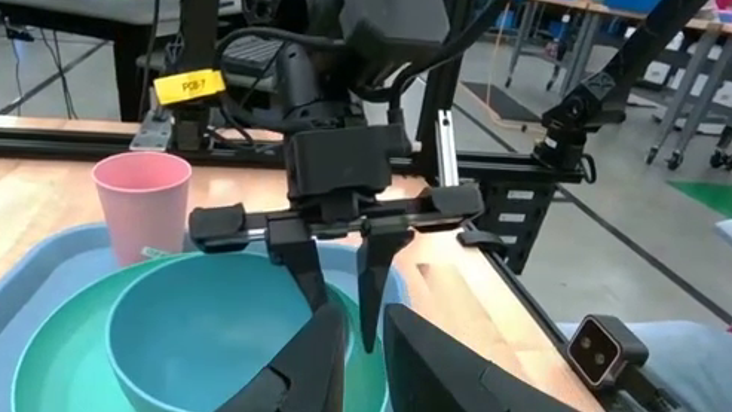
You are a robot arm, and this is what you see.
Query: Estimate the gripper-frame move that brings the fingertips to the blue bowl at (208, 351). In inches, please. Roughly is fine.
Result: Left: 3 inches, down: 6 inches, forward: 8 inches
